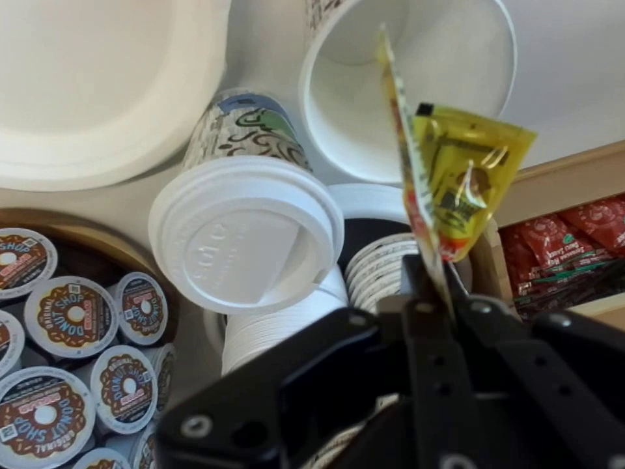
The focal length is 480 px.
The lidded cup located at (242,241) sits 0.213 m from the camera.
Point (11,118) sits 0.288 m from the camera.
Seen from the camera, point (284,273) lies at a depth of 0.231 m.
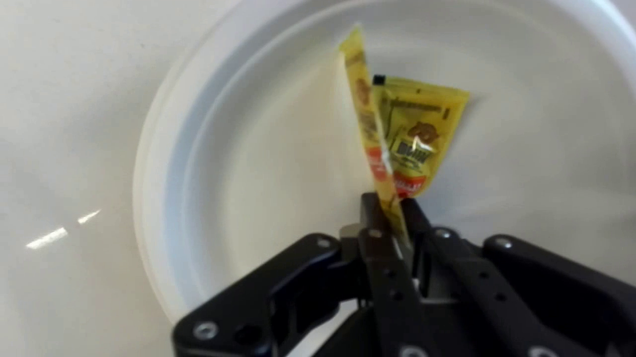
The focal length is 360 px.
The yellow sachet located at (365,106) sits 0.142 m from the camera.
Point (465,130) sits 0.159 m from the camera.
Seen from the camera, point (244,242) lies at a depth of 0.175 m.
